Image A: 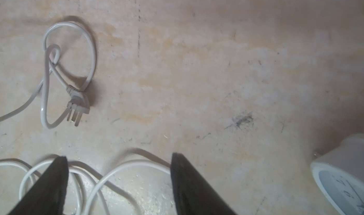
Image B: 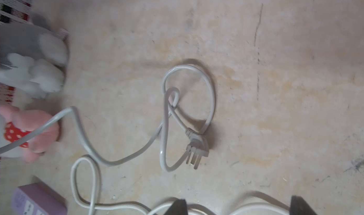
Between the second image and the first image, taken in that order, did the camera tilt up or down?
down
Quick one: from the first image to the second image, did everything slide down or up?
down
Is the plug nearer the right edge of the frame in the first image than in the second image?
no
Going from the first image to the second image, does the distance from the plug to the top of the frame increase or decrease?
increase
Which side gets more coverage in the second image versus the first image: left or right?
left
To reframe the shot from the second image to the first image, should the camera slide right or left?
right
